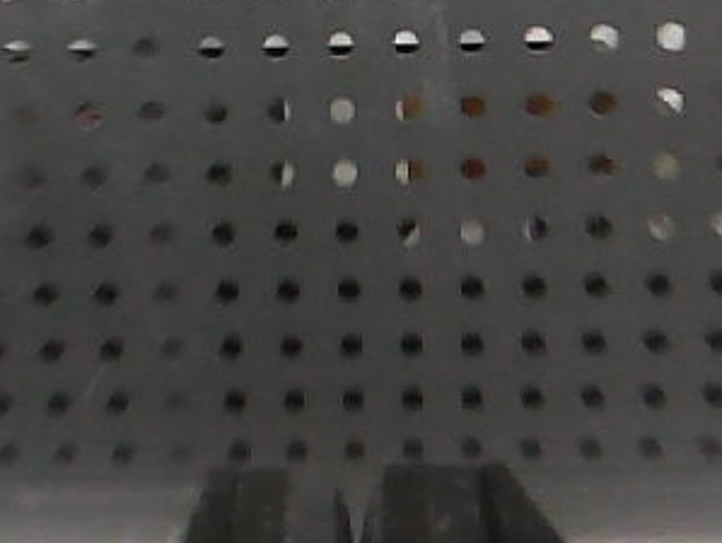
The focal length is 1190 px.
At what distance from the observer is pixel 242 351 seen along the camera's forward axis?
12.49 inches

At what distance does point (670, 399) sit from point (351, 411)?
0.085 meters

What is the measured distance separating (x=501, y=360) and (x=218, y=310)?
0.248 ft

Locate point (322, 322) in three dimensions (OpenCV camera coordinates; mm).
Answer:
(-10, 13, 313)

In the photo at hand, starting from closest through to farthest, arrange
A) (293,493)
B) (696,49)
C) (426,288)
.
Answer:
(293,493) → (696,49) → (426,288)

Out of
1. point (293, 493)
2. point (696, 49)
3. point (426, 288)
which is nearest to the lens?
point (293, 493)

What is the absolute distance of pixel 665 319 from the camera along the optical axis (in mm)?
311

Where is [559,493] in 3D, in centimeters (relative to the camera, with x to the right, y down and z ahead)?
(5.4, 6.1, 32.9)

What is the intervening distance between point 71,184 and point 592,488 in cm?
16.2

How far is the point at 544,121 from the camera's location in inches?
11.55

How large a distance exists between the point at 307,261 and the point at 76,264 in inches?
2.38

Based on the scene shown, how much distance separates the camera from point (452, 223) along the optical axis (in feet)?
0.995

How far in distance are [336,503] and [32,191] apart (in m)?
0.219

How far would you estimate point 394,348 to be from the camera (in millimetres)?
315

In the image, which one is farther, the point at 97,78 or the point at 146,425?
the point at 146,425

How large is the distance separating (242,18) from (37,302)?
94 mm

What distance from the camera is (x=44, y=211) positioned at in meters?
0.305

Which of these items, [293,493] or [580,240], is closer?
[293,493]

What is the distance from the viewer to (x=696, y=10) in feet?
0.929

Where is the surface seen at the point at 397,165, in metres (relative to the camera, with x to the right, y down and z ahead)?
(0.009, -0.027, 0.298)

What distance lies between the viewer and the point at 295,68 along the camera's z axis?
0.953 ft

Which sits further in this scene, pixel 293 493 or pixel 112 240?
pixel 112 240

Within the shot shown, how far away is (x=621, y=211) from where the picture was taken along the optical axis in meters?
0.301
